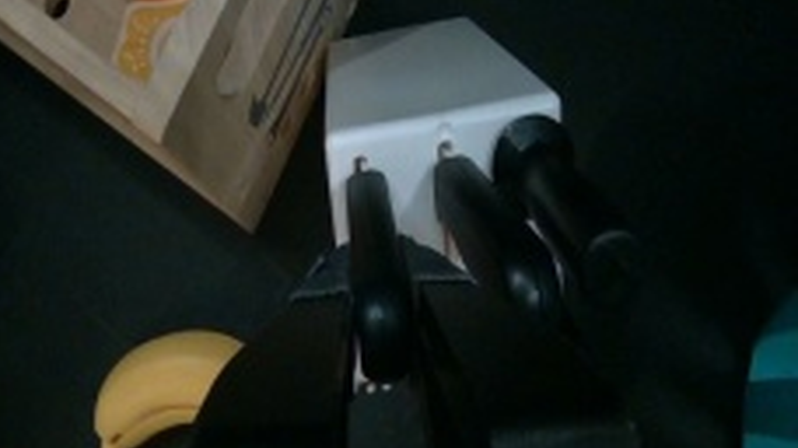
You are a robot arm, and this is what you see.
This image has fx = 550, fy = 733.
**Question:** Roughly how long would you say the banana at (159, 386) is?
A: 7.2 cm
B: 14.3 cm
C: 3.6 cm
**Answer:** A: 7.2 cm

**Question:** Along the viewing direction, how far away is the banana at (159, 386)?
A: 25.2 cm
B: 14.7 cm
**Answer:** A: 25.2 cm

